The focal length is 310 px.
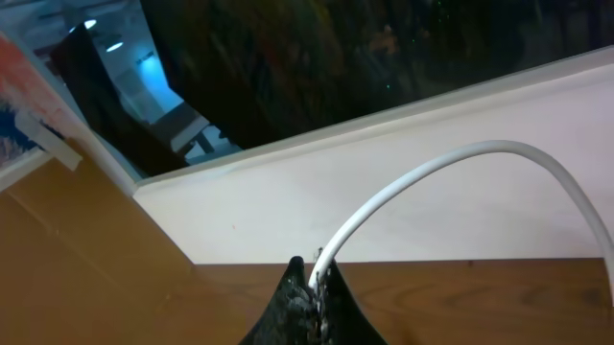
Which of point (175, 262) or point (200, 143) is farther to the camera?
point (175, 262)

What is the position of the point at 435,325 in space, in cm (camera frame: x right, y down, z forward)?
(25.9, 30.5, 61.2)

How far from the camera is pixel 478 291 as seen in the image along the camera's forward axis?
626mm

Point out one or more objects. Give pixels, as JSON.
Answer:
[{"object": "white cable", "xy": [489, 148]}]

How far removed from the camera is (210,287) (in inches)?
40.62

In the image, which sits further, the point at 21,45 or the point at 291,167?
the point at 21,45

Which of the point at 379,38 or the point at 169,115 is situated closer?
the point at 379,38

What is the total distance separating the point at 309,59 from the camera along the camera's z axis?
0.64 metres

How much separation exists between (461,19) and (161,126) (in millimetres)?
812

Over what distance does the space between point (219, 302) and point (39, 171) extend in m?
0.64

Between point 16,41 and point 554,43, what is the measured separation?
4.292ft

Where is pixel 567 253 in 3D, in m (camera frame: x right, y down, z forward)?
(0.506, 0.158, 0.593)

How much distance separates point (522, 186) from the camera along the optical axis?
0.55 metres

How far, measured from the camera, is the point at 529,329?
0.54m

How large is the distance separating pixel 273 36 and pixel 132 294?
36.33 inches

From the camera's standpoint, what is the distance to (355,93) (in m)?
0.65

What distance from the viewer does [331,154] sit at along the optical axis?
654 mm

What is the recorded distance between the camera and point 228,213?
0.91m
